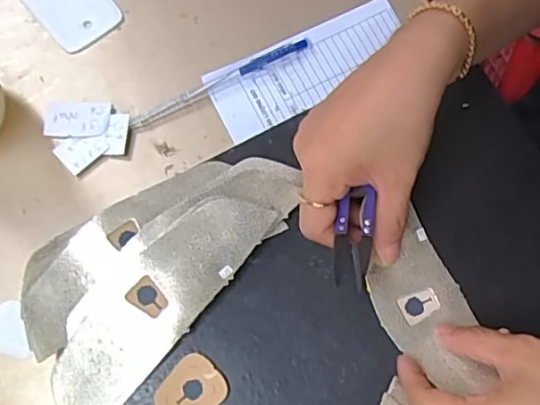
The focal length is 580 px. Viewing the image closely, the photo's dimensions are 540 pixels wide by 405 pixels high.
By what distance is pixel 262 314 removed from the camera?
35.2 cm

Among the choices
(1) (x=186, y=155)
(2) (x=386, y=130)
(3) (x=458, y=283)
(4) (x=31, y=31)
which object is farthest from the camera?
(4) (x=31, y=31)

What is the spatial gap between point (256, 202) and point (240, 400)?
118 millimetres

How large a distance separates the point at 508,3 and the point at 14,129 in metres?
0.345

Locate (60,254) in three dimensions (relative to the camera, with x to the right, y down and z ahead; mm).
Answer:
(-125, 33, 371)

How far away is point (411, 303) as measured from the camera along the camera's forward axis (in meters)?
0.340

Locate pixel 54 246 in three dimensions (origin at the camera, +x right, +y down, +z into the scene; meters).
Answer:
(-0.131, 0.028, 0.379)

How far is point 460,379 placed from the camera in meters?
0.305

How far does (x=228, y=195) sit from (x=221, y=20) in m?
0.163

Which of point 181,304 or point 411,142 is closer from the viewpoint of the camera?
point 411,142

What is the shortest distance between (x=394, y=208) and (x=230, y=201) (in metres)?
0.100

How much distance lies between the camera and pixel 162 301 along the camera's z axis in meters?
0.350

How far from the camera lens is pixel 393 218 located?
327 millimetres

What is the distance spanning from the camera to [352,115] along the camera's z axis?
308mm

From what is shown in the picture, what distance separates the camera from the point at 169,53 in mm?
451

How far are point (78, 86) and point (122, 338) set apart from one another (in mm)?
197

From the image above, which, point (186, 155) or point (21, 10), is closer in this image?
point (186, 155)

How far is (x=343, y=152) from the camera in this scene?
1.001ft

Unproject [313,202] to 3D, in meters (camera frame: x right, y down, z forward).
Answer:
(0.025, 0.000, 0.316)

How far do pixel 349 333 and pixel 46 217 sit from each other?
0.224 metres

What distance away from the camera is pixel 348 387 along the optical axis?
329 mm

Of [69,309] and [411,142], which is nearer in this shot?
[411,142]

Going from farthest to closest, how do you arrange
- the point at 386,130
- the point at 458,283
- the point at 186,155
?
the point at 186,155 > the point at 458,283 > the point at 386,130
